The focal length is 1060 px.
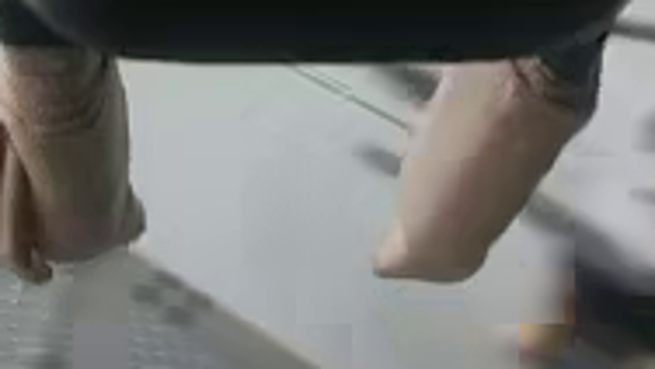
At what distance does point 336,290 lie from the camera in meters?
1.172

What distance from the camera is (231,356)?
2.436 feet

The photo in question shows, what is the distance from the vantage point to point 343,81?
3.696ft

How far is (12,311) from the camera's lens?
0.688 m

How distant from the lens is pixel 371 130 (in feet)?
3.670

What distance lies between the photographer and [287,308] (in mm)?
1206

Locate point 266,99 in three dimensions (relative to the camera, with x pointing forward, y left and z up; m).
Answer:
(1.160, 0.067, 0.094)

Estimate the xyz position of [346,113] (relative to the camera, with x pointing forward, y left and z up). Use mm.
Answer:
(1125, -20, 76)

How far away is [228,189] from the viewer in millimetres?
1206

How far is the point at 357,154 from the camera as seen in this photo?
1.132 metres

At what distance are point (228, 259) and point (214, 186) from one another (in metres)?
0.088

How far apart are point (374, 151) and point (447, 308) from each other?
0.584 ft

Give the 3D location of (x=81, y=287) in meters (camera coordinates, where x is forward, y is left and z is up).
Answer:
(0.740, 0.174, -0.073)

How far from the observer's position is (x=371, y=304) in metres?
1.156
